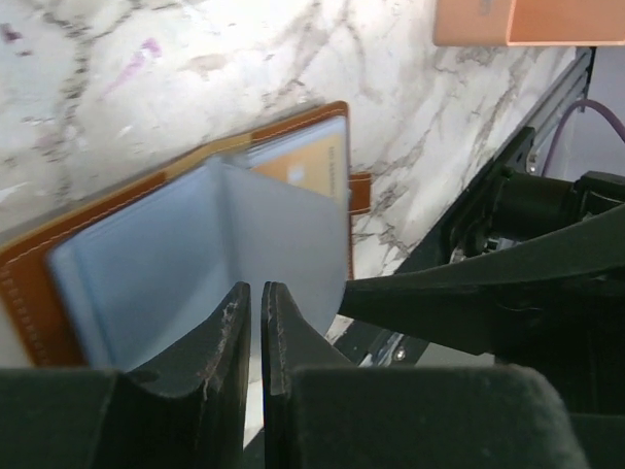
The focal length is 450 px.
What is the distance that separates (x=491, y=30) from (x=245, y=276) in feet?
0.640

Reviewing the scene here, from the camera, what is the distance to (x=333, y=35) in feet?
0.652

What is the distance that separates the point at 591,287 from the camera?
0.131 m

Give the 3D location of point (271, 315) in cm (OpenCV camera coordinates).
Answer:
(-1.0, 2.0, 10.9)

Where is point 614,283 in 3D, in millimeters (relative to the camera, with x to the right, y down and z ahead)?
(83, 14, 128)

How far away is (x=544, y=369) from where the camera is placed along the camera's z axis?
0.512 ft

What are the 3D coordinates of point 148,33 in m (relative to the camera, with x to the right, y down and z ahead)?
(-0.050, -0.061, 0.132)

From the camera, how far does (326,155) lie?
19.2 cm

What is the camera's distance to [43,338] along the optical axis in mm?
116

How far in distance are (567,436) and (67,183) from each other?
0.131 meters

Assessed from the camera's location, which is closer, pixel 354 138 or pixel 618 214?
pixel 618 214

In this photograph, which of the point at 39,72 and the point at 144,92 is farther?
the point at 144,92

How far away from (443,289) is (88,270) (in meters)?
0.109

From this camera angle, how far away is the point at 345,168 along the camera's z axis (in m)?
0.205

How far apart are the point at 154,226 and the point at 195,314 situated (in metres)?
0.039

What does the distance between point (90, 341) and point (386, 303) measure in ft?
0.326

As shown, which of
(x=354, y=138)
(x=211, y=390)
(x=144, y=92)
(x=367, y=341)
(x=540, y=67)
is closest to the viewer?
(x=211, y=390)

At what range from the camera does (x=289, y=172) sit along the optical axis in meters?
0.179

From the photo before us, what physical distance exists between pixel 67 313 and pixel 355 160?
16.5 cm

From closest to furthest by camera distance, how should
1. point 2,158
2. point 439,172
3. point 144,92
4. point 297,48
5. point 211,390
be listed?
1. point 211,390
2. point 2,158
3. point 144,92
4. point 297,48
5. point 439,172

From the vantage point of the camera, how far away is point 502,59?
1.222 feet

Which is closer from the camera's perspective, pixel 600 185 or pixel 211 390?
pixel 211 390

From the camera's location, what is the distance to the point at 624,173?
64.3 centimetres
